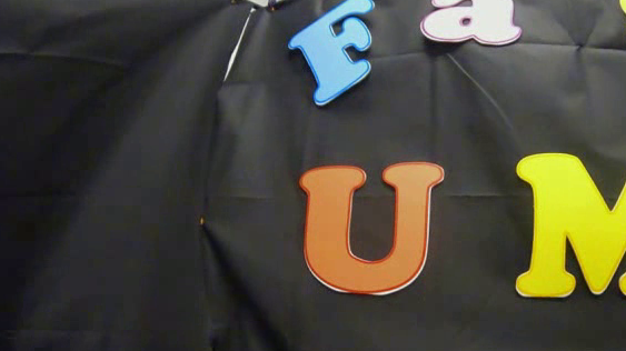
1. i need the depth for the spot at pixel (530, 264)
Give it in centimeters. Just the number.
47.8
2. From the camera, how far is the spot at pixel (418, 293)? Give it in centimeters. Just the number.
57.7
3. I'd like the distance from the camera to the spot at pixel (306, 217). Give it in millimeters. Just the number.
722
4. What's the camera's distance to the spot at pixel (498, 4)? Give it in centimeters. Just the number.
60.1
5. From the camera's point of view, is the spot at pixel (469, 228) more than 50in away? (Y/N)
N
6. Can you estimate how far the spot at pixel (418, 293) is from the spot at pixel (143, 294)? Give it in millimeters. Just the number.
584
